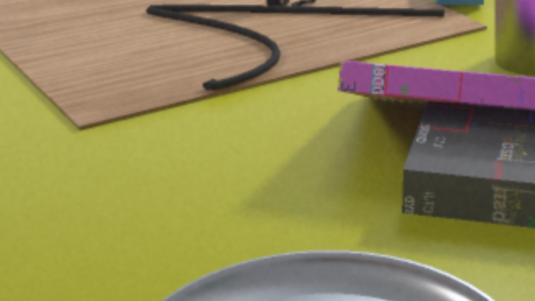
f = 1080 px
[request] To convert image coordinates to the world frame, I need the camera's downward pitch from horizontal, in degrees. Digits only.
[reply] 27
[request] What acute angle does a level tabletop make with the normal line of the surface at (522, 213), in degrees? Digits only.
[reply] 0
